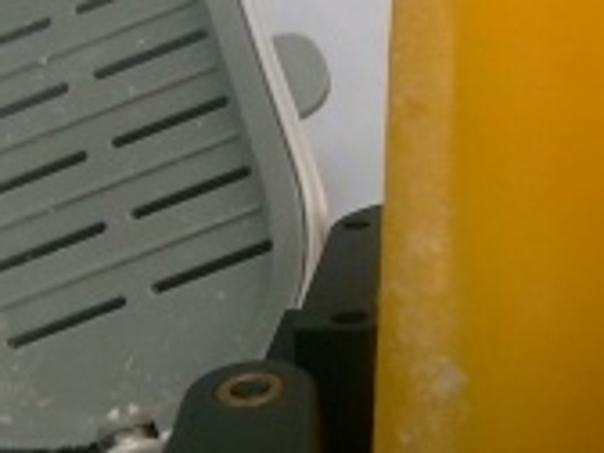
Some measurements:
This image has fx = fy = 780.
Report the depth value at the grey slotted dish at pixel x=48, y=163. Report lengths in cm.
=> 18.0 centimeters
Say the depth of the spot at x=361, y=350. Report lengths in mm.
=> 83 millimeters
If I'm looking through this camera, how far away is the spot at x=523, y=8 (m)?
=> 0.080 meters
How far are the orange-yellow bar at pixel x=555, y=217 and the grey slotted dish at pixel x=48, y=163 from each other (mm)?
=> 132 millimeters
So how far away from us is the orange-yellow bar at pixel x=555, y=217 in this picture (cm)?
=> 7.3 centimeters
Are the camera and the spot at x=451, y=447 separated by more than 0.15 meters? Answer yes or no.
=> no
